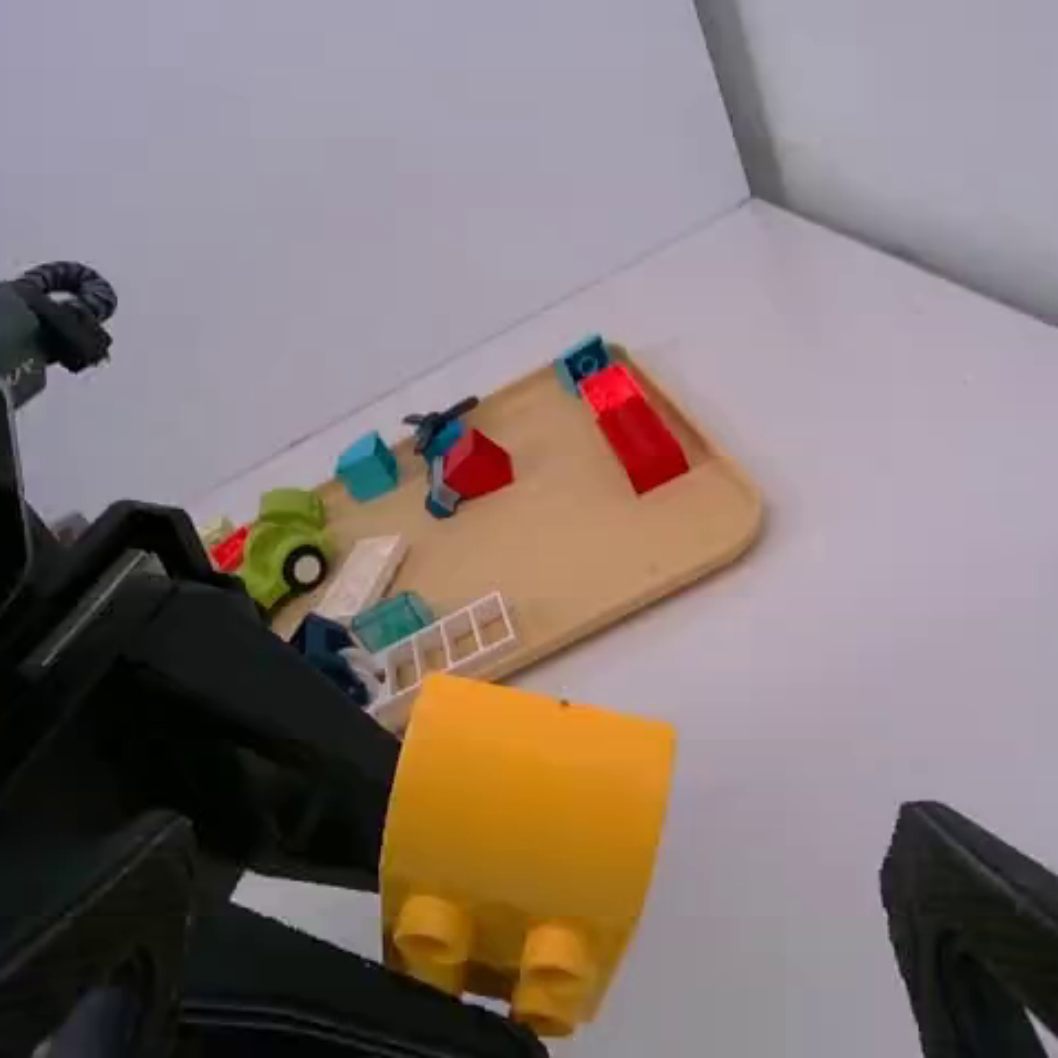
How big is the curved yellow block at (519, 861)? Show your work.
Physical span ~ 3.1 cm
Edge pixels: (386, 831), (647, 890)
Apparent span = sqrt((647 - 386)**2 + (890 - 831)**2) = 268 px
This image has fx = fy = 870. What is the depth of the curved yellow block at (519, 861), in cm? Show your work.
Distance from the camera = focal length * physical span / apparent span = 870 * 3.1 / 268 = 10.1 cm
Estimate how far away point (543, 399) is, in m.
0.600
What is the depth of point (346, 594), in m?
0.488
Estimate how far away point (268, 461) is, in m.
0.738
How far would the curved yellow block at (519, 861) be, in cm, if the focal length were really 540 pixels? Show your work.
Distance from the camera = focal length * physical span / apparent span = 540 * 3.1 / 268 = 6.2 cm
